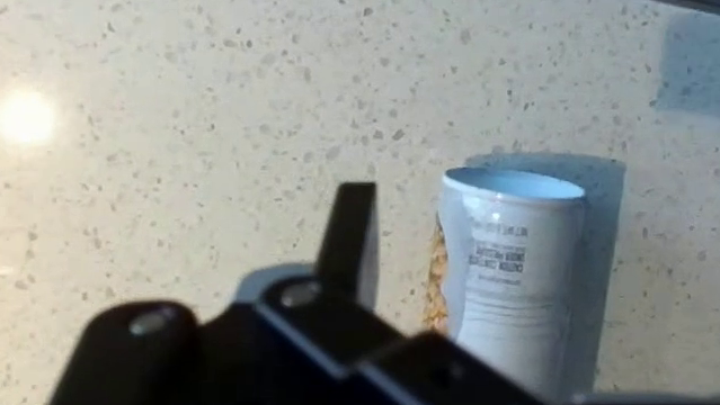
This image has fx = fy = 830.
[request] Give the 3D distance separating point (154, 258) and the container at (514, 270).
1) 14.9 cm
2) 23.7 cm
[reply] 1) 14.9 cm
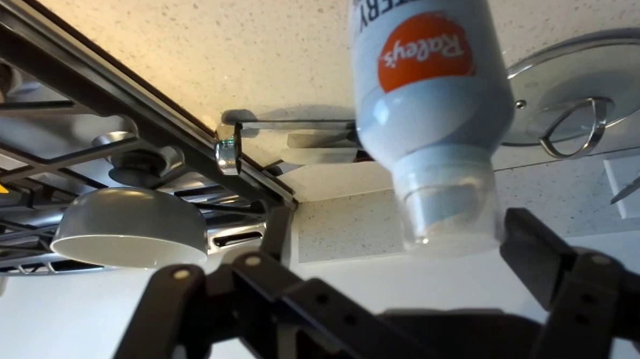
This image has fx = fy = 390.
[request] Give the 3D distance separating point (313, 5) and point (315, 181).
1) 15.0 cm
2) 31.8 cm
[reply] 2) 31.8 cm
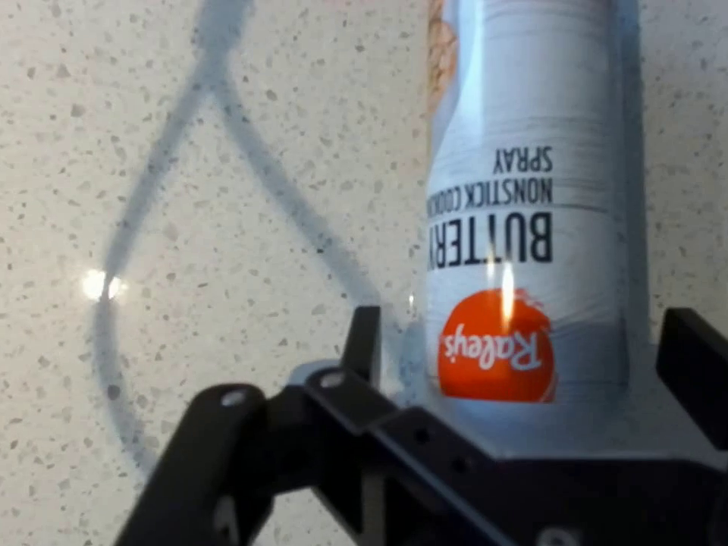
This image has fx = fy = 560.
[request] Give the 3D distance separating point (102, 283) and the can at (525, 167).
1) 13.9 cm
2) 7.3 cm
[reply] 1) 13.9 cm
